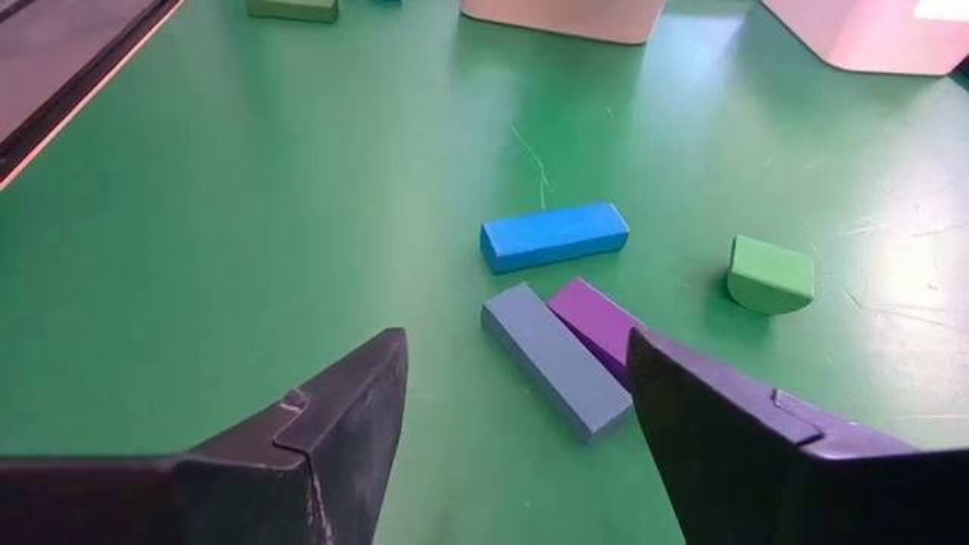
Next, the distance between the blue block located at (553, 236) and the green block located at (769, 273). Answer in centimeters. Approx. 10.6 cm.
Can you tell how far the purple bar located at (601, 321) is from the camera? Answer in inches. Approx. 8.6 in.
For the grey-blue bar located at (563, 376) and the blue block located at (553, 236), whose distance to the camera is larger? The blue block.
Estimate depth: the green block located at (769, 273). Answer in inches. Approx. 9.3 in.
